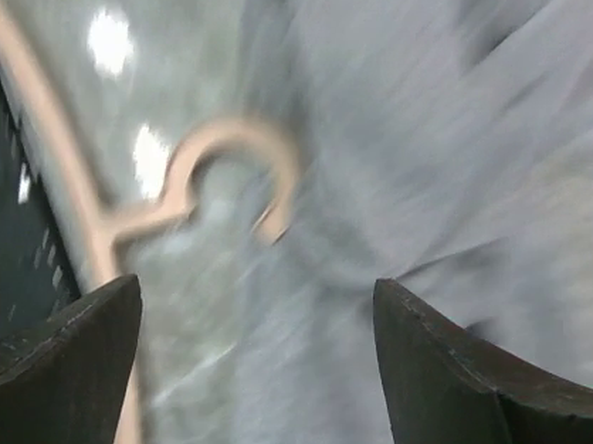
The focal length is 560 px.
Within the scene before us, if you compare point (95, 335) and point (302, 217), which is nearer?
point (95, 335)

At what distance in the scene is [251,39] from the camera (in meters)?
0.33

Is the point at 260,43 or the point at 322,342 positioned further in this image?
the point at 260,43

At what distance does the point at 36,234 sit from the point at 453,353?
303mm

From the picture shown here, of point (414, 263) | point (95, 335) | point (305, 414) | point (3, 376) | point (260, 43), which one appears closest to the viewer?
point (3, 376)

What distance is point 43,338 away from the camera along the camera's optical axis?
0.10 m

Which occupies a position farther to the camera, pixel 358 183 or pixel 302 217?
pixel 302 217

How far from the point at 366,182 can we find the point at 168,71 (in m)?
0.15

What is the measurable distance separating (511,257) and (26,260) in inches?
11.17

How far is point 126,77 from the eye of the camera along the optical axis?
13.19 inches

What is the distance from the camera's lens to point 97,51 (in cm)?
33.6

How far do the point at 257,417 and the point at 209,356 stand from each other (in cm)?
4.9

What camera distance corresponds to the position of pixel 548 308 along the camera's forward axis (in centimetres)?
31.3

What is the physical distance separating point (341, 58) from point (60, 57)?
0.19 metres

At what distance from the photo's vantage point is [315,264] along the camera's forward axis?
282mm

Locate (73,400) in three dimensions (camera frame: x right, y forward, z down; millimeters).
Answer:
(-40, 99, 32)

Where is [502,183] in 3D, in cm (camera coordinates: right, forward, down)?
(9.7, 26.6, -1.8)

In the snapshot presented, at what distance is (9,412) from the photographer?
76mm

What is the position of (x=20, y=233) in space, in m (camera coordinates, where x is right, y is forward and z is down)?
(-0.169, 0.332, 0.007)

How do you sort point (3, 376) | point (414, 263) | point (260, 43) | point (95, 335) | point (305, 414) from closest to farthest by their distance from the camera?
point (3, 376), point (95, 335), point (414, 263), point (305, 414), point (260, 43)

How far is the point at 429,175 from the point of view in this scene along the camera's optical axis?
0.26m

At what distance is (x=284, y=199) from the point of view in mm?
322

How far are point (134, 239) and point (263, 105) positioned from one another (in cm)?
11.1
